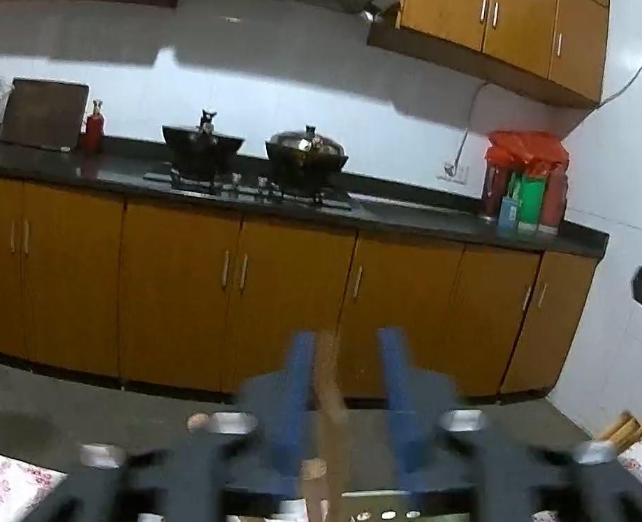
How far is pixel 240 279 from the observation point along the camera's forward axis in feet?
4.61

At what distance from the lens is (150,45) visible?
162.6 centimetres

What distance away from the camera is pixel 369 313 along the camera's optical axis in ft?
5.03

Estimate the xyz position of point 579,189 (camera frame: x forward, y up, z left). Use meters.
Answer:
(1.872, 0.343, -1.298)

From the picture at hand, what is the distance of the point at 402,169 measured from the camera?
200.7 centimetres

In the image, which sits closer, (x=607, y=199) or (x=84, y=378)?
(x=84, y=378)

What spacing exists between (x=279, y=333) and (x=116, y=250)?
62.3cm

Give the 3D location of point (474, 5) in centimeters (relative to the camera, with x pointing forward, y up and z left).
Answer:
(147.5, 105.3, -62.8)

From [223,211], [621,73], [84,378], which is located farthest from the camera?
[621,73]

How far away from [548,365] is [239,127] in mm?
1809

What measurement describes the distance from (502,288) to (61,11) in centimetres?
232.1

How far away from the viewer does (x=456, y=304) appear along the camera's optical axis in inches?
62.83

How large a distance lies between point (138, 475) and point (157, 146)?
1.88m

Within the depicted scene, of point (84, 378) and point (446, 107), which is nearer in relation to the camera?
point (84, 378)

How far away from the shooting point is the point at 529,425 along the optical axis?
1.67 metres

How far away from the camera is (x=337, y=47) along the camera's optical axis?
1.79 m

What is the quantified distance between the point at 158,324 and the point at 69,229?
1.450 ft

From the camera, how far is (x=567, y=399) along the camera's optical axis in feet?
5.85

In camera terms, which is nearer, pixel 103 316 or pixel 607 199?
pixel 103 316

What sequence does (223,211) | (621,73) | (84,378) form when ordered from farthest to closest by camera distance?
1. (621,73)
2. (84,378)
3. (223,211)

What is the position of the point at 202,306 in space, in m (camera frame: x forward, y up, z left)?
(1.408, -0.155, 0.396)

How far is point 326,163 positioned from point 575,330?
140.7 centimetres

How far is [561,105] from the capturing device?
1.96 meters
